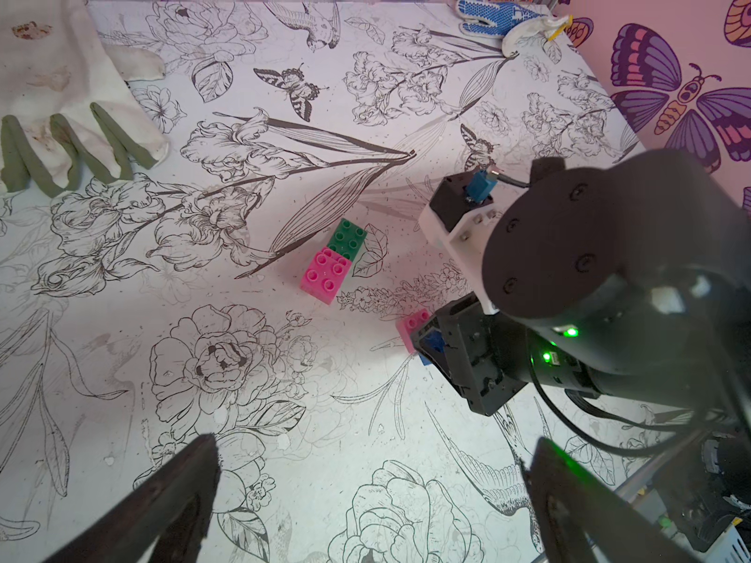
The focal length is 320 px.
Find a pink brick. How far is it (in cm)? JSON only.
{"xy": [325, 272], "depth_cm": 26.8}
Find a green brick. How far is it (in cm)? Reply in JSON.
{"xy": [348, 239], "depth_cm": 32.9}
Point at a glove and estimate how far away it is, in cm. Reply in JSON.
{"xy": [53, 112], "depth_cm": 30.7}
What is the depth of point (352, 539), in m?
0.259
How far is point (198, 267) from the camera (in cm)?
30.3
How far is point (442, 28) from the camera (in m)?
0.536
